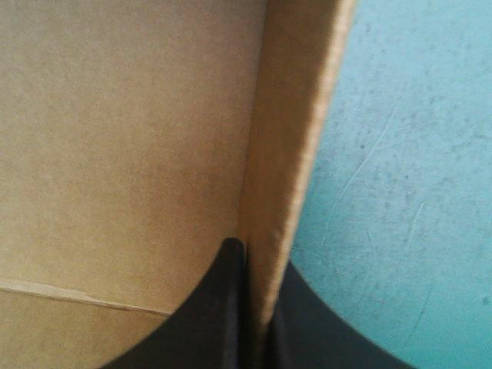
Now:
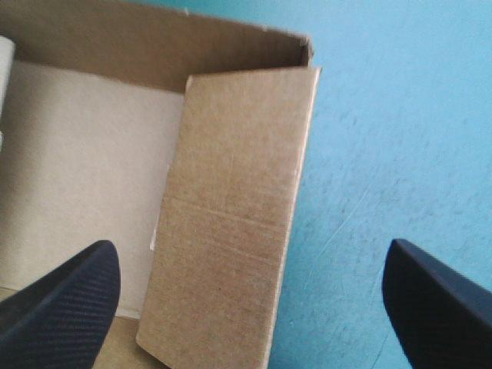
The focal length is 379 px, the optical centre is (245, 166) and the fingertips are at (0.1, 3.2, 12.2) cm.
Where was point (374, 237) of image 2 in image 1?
[407, 175]
